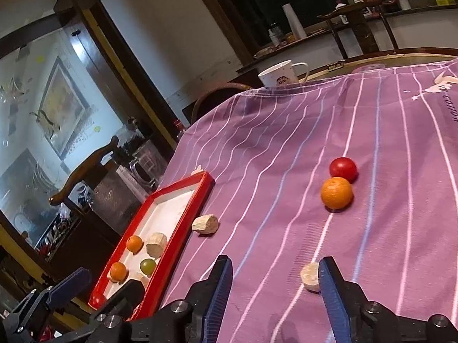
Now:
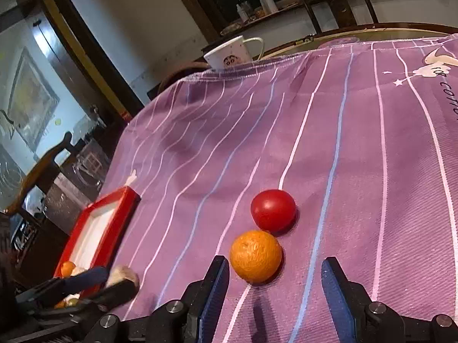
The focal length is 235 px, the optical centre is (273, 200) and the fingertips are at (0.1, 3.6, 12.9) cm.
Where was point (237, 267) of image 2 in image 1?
[328, 195]
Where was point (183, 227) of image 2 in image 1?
[269, 192]
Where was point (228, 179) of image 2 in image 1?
[302, 160]
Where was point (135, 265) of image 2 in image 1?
[223, 223]
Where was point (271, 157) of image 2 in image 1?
[333, 145]
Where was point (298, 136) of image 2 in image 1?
[349, 133]
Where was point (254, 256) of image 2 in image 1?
[339, 187]
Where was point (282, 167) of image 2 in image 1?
[342, 151]
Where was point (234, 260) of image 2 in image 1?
[326, 191]
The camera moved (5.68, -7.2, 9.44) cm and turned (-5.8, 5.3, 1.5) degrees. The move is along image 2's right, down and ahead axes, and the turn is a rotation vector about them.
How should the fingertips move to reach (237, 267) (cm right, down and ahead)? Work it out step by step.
In image 1: (328, 195)
Lens distortion: small
With the camera's turn undone = (328, 195) rotated by (5.8, -5.3, -1.5) degrees = (305, 170)
Shift in y = 170 - 267 = -97 px
Pixels from centre = 170 - 200 = -30 px
Depth = (focal length * move down - pixels from centre * move ahead) / shift = (235 * (-7.2) - (-30) * 9.44) / (-97) = (-1692 - (-283.2)) / (-97) = -1408.8 / (-97) = 14.5 cm
Right of the camera ≈ -2.3 cm
Down from the camera ≈ 4.3 cm
From the fingertips = (right, down, depth) - fingertips = (-2.3, 4.3, 14.5) - (0.1, 3.6, 12.9) = (-2.4, 0.7, 1.6) cm
Between the fingers? maybe
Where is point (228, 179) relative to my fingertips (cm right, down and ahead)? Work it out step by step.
In image 1: (302, 160)
Lens distortion: small
With the camera's turn undone = (302, 160) rotated by (5.8, -5.3, -1.5) degrees = (279, 135)
Shift in x = 279 - 228 = 51 px
Pixels from centre = 279 - 273 = 6 px
Depth = (focal length * move right - pixels from centre * move ahead) / shift = (235 * 5.68 - 6 * 9.44) / 51 = (1334.8 - 56.64) / 51 = 1278.16 / 51 = 25.1 cm
Right of the camera = (x - centre x) * depth / focal length = (228 - 273) * 25.1 / 235 = -4.8 cm
Down from the camera = (y - centre y) * depth / focal length = (179 - 200) * 25.1 / 235 = -2.2 cm
From the fingertips = (right, down, depth) - fingertips = (-4.8, -2.2, 25.1) - (0.1, 3.6, 12.9) = (-4.9, -5.8, 12.2) cm
Between the fingers? no
